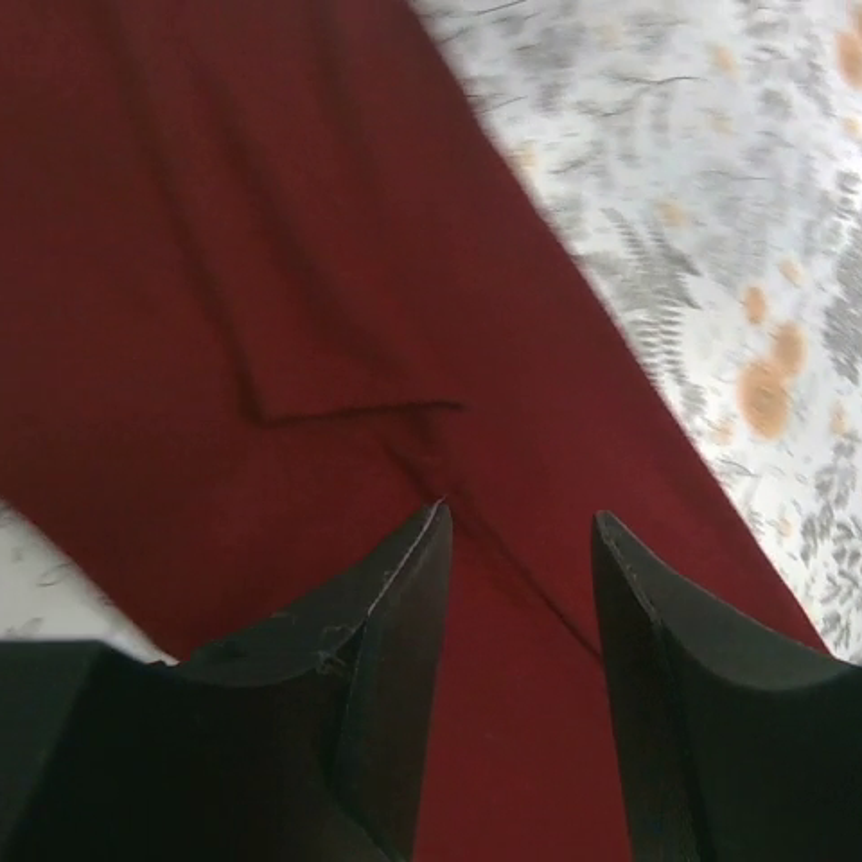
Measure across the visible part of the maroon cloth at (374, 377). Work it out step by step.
True size ≈ 22.1 cm
Opposite edges: (82, 568), (564, 254)
Apparent size = sqrt((564 - 82)^2 + (568 - 254)^2) = 575 px
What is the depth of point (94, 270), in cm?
20.9
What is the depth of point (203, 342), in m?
0.226
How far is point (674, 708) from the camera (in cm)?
6.7
